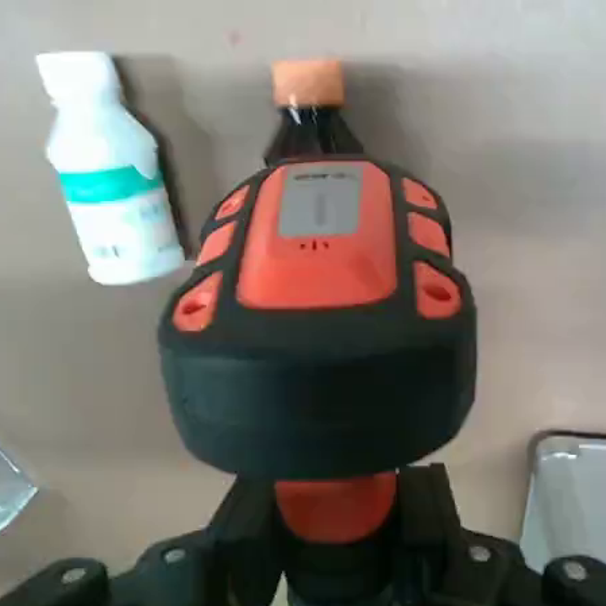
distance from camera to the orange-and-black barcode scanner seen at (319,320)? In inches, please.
approximately 3.1 inches

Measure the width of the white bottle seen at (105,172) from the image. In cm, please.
approximately 4.2 centimetres

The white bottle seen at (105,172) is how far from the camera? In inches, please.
approximately 8.9 inches

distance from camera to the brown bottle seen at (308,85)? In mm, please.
approximately 204 millimetres

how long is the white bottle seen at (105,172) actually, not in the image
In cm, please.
approximately 9.8 centimetres

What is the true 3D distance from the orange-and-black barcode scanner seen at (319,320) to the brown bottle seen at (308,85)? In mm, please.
approximately 157 millimetres

